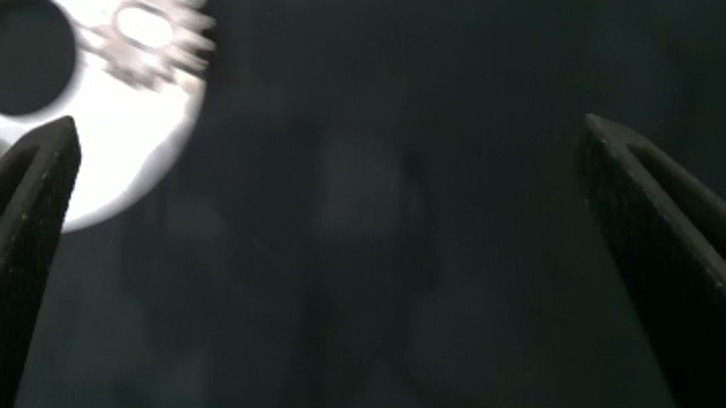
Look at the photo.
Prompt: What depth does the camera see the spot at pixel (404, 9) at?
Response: About 259mm

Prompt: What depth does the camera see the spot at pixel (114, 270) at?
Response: About 256mm

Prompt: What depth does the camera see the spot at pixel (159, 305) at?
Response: About 261mm

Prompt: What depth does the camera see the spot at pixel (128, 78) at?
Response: About 241mm

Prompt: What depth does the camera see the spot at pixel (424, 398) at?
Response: About 282mm

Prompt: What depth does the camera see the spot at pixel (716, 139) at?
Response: About 284mm

